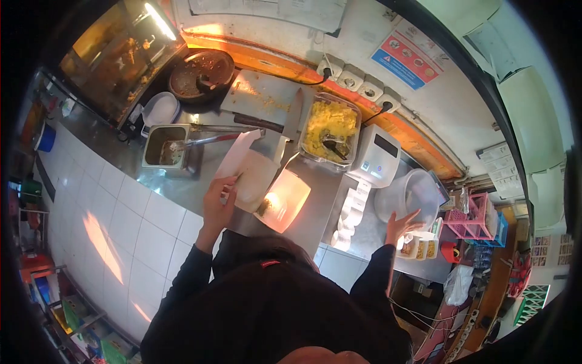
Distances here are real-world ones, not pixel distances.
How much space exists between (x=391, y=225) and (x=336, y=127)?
42.6 cm

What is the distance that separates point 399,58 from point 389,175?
0.468 metres

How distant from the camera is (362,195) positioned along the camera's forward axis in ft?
2.388

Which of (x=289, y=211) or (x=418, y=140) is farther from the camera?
(x=418, y=140)

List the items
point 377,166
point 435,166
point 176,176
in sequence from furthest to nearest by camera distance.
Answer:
point 435,166
point 377,166
point 176,176

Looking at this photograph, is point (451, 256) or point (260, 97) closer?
point (260, 97)

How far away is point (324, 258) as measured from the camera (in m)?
1.454

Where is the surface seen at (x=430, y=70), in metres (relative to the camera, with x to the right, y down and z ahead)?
(0.430, -0.380, 0.373)

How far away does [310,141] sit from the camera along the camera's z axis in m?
0.681

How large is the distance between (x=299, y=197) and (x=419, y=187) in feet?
2.285

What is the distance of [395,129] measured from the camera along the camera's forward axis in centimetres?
76.1

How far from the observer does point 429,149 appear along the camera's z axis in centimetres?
74.8

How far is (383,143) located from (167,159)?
0.845m

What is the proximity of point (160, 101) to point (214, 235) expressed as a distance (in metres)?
0.648

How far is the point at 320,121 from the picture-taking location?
673 mm

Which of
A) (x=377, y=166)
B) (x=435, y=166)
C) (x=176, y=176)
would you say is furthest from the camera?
(x=435, y=166)

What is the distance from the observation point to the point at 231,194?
426 mm

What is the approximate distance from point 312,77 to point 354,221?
616 mm

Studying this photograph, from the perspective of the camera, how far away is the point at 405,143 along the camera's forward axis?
2.631 ft

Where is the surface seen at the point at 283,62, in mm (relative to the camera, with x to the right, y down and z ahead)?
(-45, -533, 639)

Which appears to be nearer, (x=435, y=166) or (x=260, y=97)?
(x=260, y=97)

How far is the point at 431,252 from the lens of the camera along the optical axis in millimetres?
865

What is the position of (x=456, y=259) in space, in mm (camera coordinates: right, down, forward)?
(1120, 470, 852)
